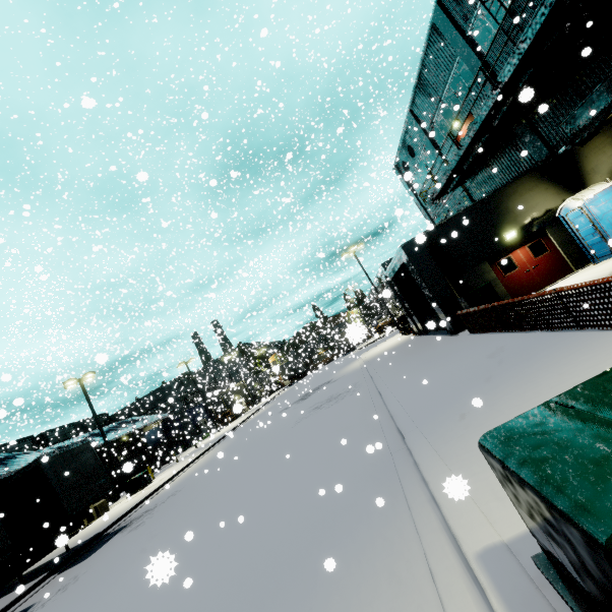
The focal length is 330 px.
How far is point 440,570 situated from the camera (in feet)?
10.6

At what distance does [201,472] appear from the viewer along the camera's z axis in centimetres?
1864

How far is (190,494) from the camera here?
46.6ft

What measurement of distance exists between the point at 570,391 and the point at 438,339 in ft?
32.3

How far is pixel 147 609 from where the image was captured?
6.01 meters

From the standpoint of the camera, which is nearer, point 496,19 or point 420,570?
point 420,570

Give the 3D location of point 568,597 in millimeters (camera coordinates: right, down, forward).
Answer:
(1732, 1926, 2153)

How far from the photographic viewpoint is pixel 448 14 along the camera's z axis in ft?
54.5

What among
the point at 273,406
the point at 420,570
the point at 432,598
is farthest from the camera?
the point at 273,406

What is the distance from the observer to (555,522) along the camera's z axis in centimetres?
171

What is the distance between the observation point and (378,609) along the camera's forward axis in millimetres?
3297

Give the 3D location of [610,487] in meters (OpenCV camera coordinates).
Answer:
(1.41, 0.84, 1.52)

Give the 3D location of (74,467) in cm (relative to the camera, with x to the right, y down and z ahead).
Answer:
(-1058, 738, 1469)

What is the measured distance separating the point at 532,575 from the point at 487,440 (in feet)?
3.63

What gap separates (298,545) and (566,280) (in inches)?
606

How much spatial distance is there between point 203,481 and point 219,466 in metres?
1.91

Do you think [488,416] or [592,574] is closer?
[592,574]

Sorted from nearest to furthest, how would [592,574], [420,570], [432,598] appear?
[592,574], [432,598], [420,570]

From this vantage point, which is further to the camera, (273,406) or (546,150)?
(273,406)

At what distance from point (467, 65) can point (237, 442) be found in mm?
26488

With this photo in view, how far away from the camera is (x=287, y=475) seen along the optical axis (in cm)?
933

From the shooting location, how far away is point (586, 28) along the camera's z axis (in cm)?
1144

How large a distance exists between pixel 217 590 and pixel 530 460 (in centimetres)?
579
